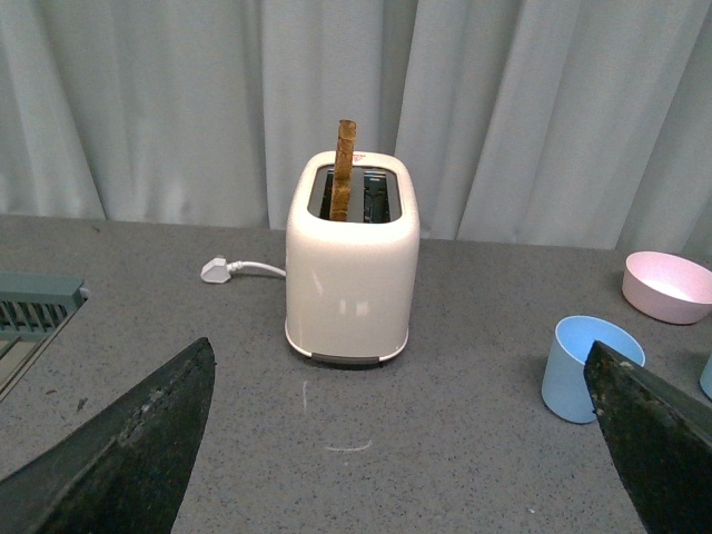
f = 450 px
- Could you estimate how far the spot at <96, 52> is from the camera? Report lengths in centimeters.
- Approximately 58.9 centimetres.
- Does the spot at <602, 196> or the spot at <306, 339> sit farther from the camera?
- The spot at <602, 196>.
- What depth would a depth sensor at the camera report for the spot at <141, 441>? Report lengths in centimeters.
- Approximately 7.1 centimetres.
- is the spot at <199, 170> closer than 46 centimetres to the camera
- No.
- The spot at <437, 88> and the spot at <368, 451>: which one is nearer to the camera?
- The spot at <368, 451>.
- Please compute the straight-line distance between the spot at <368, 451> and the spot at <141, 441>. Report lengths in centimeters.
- Approximately 35.0 centimetres.
